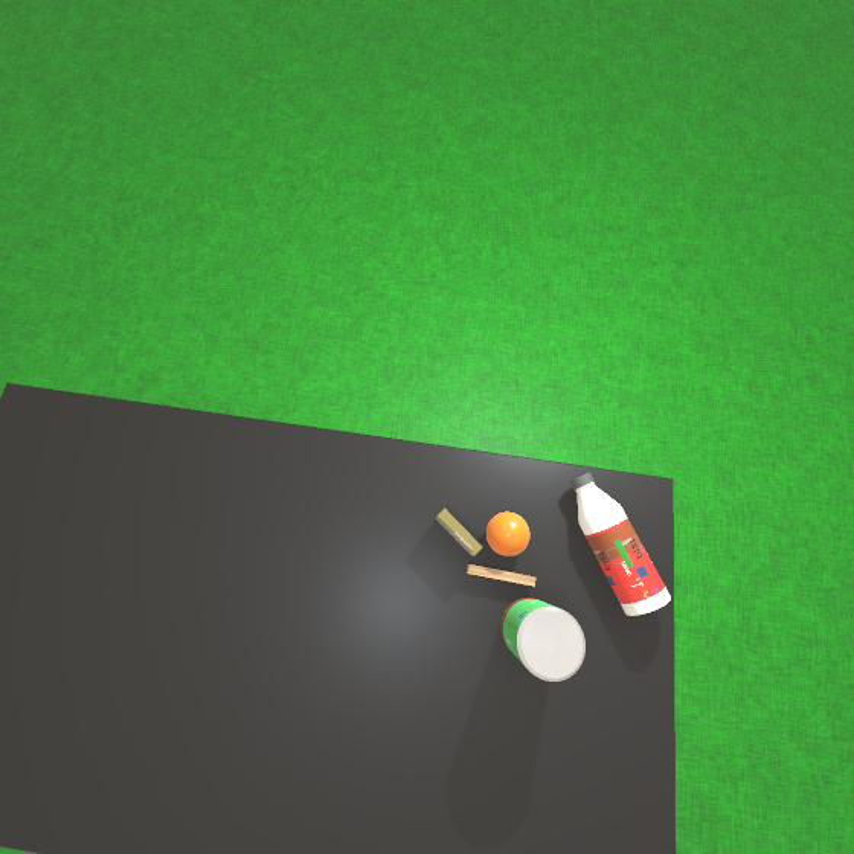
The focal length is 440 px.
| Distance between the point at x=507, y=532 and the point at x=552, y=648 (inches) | 5 |
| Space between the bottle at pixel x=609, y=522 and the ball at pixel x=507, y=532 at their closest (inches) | 3 |
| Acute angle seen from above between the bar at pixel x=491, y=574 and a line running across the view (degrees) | 11 |
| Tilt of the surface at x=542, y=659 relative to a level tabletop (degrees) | 0 |
